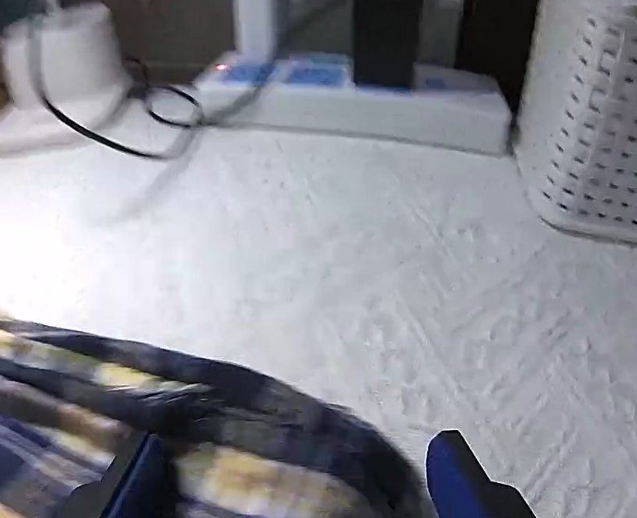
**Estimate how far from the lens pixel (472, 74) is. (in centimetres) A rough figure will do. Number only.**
29

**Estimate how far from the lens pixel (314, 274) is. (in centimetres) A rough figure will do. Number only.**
20

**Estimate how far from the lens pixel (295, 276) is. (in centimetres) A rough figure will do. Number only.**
20

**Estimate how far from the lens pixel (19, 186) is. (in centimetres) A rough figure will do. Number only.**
25

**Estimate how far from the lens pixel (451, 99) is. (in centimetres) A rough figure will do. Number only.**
26

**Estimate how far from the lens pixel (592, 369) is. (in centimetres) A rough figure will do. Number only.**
16

